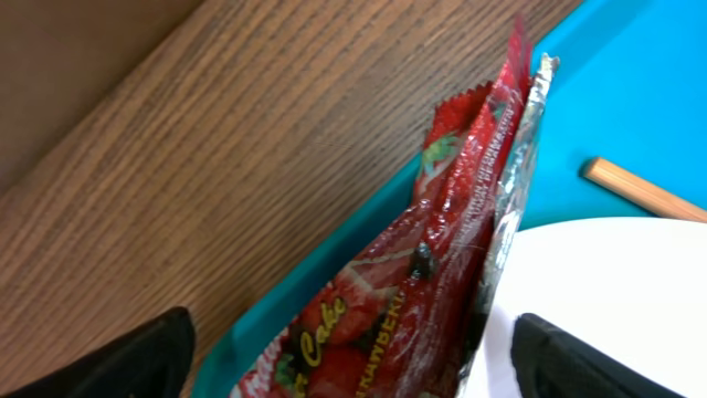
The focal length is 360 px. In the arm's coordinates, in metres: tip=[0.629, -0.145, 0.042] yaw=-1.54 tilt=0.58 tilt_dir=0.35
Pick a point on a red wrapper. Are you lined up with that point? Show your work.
Red wrapper: at (369, 344)
Going straight down, the gripper lands at: (351, 327)
Gap right in the image ≈ 0.007 m
Gap up in the image ≈ 0.000 m
Image right, in the arm's axes = (cos(yaw), sin(yaw)) = (cos(-1.54), sin(-1.54)) = (0.031, -1.000)
Image up, in the arm's axes = (-sin(yaw), cos(yaw)) = (1.000, 0.031)
Move = gap right · image right + gap up · image up = 0.007 · (0.031, -1.000) + 0.000 · (1.000, 0.031) = (0.000, -0.007) m
New position = tip + move = (0.629, -0.145) + (0.000, -0.007) = (0.629, -0.152) m
Distance to move = √(0.000² + (-0.007)²) = 0.007 m
Lined up (within 0.02 m)? 0.007 < 0.02, so yes
